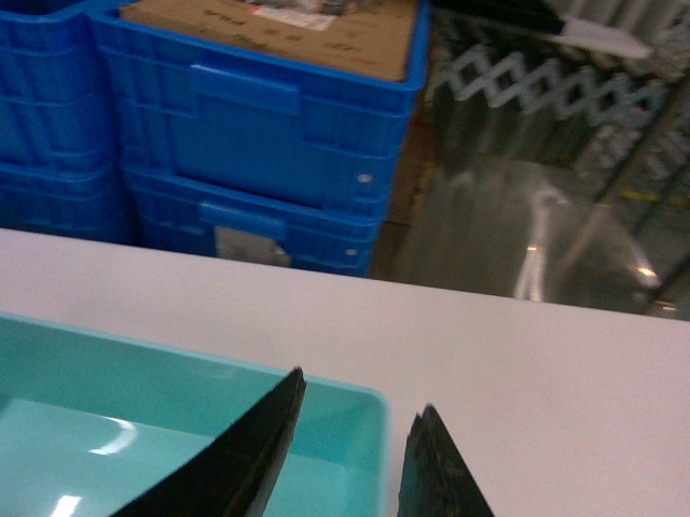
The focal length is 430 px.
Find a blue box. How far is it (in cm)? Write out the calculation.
Position in the image: (223, 115)
Edges: (120, 116), (411, 108)
Apparent span = sqrt((411 - 120)**2 + (116 - 108)**2) = 291 px
Actual span ~ 29.3 cm
Distance = focal length * actual span / apparent span = 430 * 29.3 / 291 = 43.3 cm
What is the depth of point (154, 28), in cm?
37.8
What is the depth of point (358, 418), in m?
0.246
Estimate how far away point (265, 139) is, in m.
0.435
